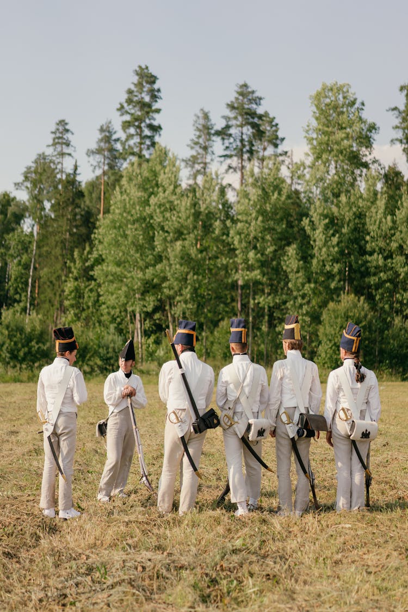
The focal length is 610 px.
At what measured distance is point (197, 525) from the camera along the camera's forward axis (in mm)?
7117

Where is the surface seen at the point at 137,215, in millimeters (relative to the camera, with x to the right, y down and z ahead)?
(-4354, -5900, 40156)

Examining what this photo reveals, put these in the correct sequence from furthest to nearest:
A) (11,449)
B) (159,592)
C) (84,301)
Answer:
(84,301)
(11,449)
(159,592)

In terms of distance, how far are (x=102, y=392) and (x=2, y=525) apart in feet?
53.6

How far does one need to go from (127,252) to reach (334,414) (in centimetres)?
3365

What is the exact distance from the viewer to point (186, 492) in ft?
25.2

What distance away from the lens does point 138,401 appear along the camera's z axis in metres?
8.86

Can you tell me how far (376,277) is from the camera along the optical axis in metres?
37.6

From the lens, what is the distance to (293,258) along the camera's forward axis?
3722cm

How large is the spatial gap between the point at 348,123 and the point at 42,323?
82.7ft

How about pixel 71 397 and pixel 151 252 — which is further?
pixel 151 252

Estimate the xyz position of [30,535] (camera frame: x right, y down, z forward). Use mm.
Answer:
(-1992, 2631, 7043)

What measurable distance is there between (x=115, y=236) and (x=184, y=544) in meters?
35.8

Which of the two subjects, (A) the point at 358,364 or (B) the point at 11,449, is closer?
(A) the point at 358,364

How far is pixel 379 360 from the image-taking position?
115 ft

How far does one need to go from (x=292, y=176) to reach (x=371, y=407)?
120 ft

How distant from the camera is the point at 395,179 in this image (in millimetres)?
43062

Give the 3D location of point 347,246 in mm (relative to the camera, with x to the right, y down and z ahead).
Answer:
(8906, -3718, 38188)

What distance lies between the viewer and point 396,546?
643 cm

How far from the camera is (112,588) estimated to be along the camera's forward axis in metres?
5.54

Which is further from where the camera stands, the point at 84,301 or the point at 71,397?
the point at 84,301

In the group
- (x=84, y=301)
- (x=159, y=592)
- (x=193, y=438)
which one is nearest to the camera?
(x=159, y=592)

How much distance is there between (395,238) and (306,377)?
101 ft
